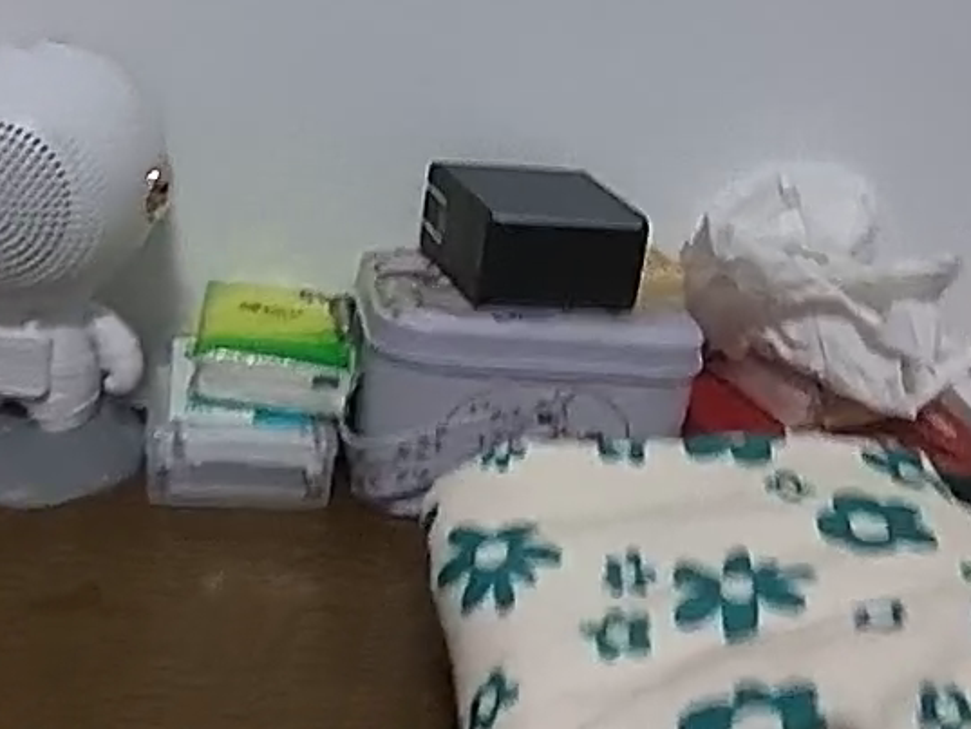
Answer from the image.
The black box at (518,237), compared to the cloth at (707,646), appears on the left side in the image.
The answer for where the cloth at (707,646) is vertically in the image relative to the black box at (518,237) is down.
